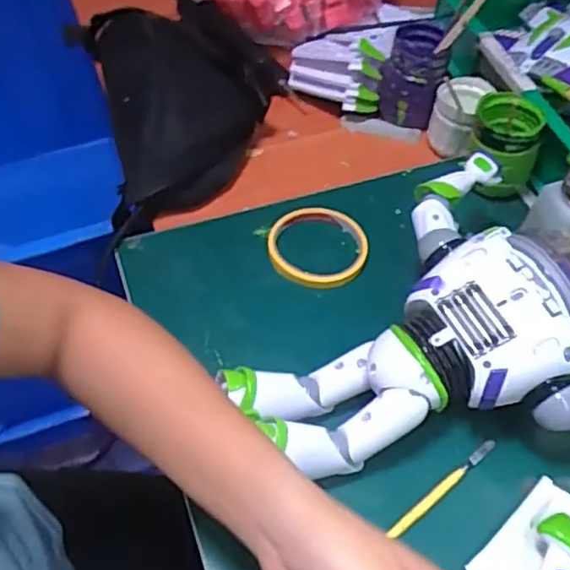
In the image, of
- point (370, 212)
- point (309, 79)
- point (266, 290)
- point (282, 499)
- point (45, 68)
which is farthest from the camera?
point (45, 68)

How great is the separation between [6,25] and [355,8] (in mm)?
597

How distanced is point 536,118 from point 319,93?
0.23 metres

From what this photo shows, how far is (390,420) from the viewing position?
17.17 inches

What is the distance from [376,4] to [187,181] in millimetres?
347

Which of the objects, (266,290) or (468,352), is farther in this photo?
(266,290)

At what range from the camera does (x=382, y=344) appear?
1.523 ft

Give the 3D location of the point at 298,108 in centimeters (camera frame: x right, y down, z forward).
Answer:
(1.5, -20.1, 71.9)

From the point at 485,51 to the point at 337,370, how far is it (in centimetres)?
38.6

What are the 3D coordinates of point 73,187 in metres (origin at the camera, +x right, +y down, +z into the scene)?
(-0.411, -0.189, 1.228)

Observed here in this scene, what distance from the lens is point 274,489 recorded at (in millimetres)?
297

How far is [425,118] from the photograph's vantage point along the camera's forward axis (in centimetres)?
68.9

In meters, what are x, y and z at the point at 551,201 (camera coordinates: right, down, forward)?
(0.223, -0.070, 0.529)

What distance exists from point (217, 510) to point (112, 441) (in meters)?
0.70

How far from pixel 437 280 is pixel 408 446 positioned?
0.12 m

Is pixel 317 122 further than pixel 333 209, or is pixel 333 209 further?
pixel 317 122

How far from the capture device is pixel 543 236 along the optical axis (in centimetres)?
47.9

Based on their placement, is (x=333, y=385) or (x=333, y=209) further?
(x=333, y=209)

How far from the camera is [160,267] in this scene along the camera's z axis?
0.57 metres

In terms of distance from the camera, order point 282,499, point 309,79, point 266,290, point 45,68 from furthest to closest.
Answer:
point 45,68 > point 309,79 > point 266,290 > point 282,499

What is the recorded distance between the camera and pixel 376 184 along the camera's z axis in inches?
25.02

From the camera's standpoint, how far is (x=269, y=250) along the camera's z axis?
568 millimetres

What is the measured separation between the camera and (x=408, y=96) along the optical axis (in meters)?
0.67
